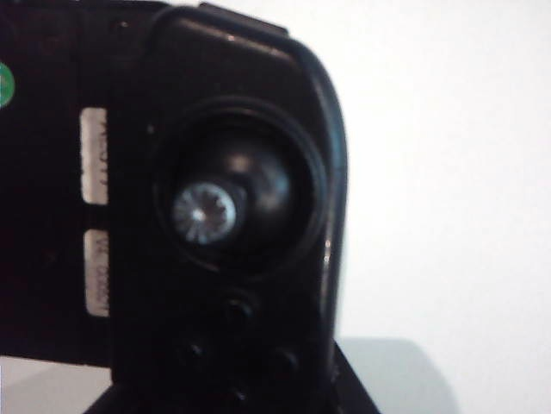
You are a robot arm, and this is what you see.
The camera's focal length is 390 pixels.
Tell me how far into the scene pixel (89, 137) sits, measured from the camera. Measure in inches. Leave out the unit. 3.3
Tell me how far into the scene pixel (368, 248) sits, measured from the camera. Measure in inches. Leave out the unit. 4.5
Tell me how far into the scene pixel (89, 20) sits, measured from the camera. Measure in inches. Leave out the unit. 3.1
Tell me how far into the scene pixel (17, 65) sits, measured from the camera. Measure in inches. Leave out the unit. 3.3
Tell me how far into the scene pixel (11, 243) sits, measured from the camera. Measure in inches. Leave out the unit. 3.6
